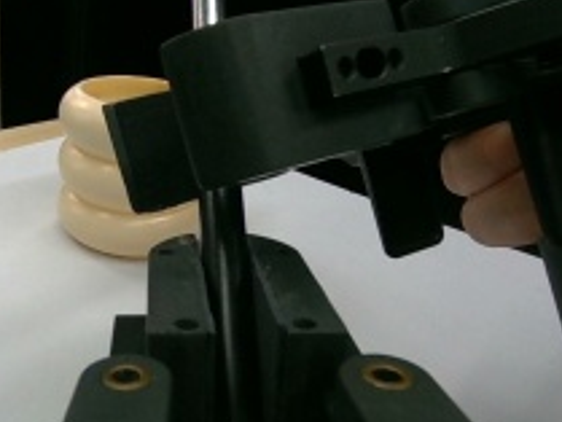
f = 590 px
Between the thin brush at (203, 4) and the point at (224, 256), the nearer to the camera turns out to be the point at (224, 256).
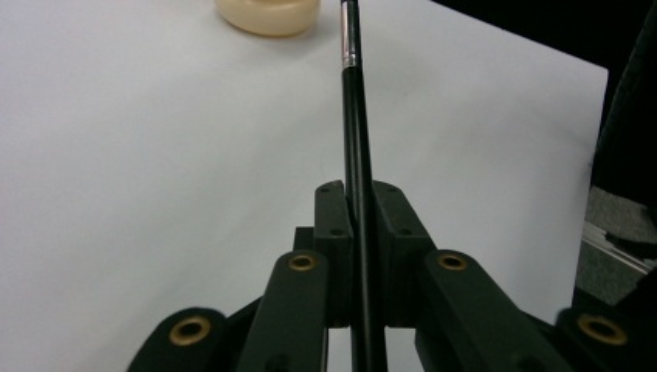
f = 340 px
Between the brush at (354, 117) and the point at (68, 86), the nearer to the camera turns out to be the brush at (354, 117).
